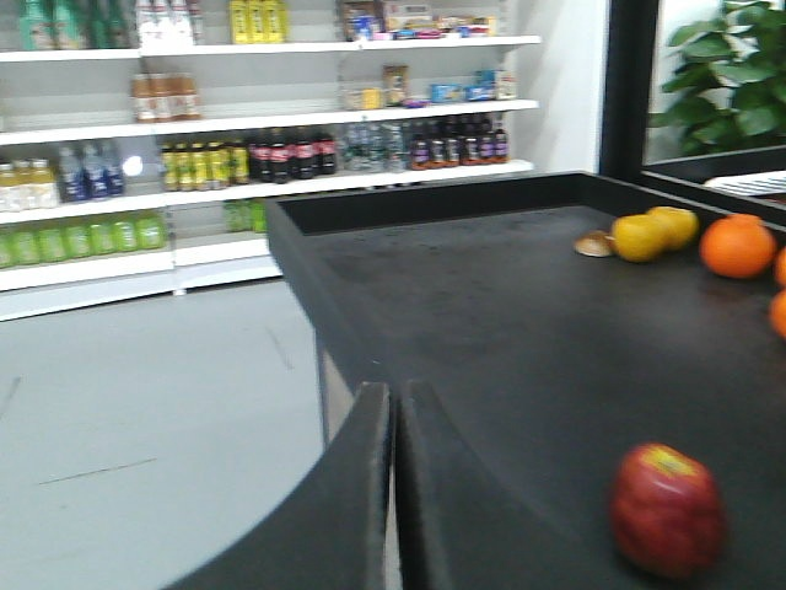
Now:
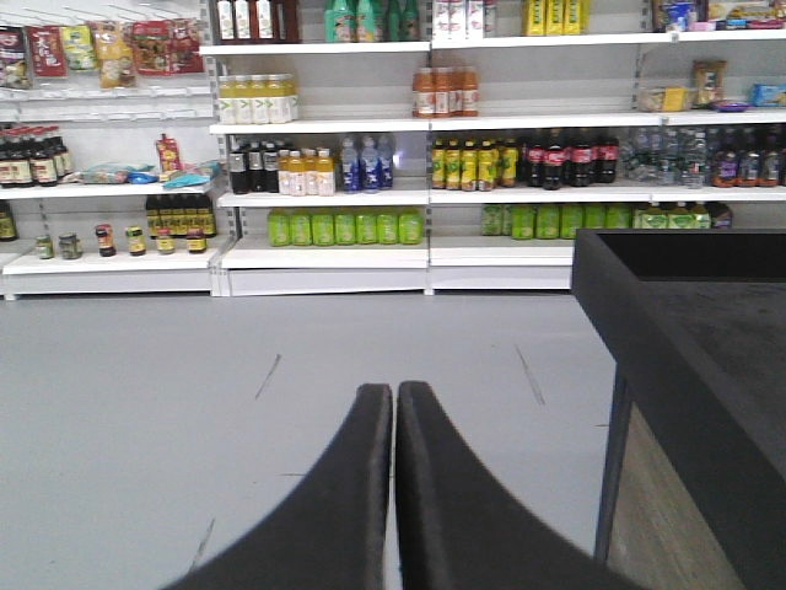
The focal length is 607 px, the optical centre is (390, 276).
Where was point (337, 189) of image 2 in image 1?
[62, 201]
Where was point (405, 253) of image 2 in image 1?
[149, 258]
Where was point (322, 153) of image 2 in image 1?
[38, 164]
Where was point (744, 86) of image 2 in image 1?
[424, 86]
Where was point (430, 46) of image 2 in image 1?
[139, 53]
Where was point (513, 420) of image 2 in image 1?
[265, 387]
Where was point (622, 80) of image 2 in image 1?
[328, 83]
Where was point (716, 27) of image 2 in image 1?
[393, 37]
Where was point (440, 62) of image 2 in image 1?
[154, 68]
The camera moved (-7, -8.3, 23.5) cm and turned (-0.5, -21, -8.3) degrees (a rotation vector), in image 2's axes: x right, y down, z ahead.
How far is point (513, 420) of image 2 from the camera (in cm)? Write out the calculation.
In image 1: (265, 387)
Lens distortion: small
With the camera's turn undone = (265, 387) rotated by (0.5, 21, 8.3) degrees = (475, 377)
Parallax in y = 377 - 420 = -43 px
Pixels from centre = 377 - 276 = 101 px
Depth = (focal length * move down - pixels from centre * move ahead) / parallax = (607 * (-8.3) - 101 * 23.5) / (-43) = (-5038.1 - 2373.5) / (-43) = -7411.6 / (-43) = 172.4 cm
